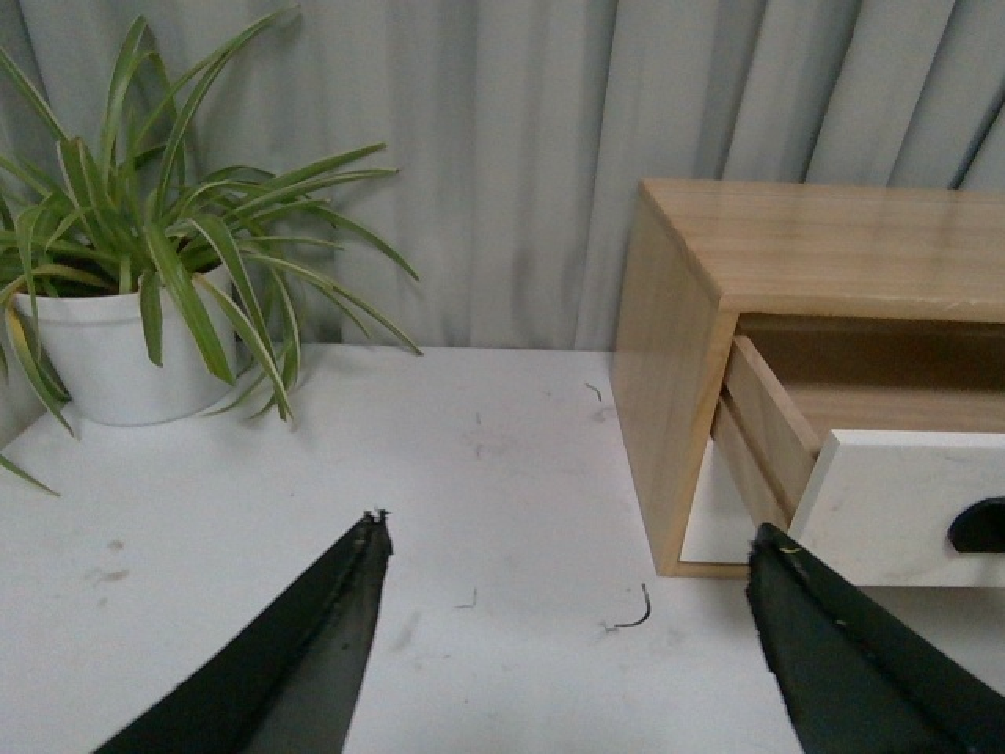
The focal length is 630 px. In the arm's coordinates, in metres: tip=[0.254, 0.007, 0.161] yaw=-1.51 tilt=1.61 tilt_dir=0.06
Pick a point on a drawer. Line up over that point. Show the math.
Drawer: at (895, 503)
Going straight down, the gripper lands: below the image
Error right in the image ≈ 0.149 m
Error up in the image ≈ 0.114 m
Image right, in the arm's axes = (cos(yaw), sin(yaw)) = (cos(-1.51), sin(-1.51)) = (0.061, -0.998)
Image up, in the arm's axes = (-sin(yaw), cos(yaw)) = (0.998, 0.061)
Move = error right × image right + error up × image up = 0.149 × (0.061, -0.998) + 0.114 × (0.998, 0.061) = (0.123, -0.142) m
Target = tip + move = (0.254, 0.007) + (0.123, -0.142) = (0.377, -0.135) m
Distance to move = √(0.123² + (-0.142)²) = 0.188 m
Lined up before the move (within 0.02 m)? 0.188 ≥ 0.02, so no
